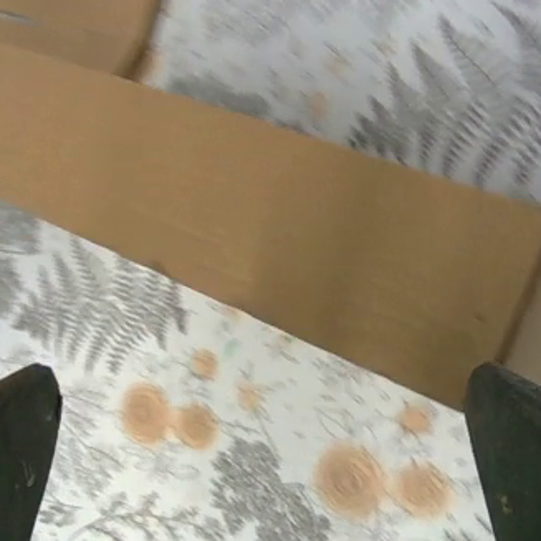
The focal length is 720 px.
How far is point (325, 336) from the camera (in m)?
0.215
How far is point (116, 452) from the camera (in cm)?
48.3
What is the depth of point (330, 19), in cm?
42.7
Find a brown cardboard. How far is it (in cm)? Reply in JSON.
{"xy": [421, 273], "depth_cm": 20.5}
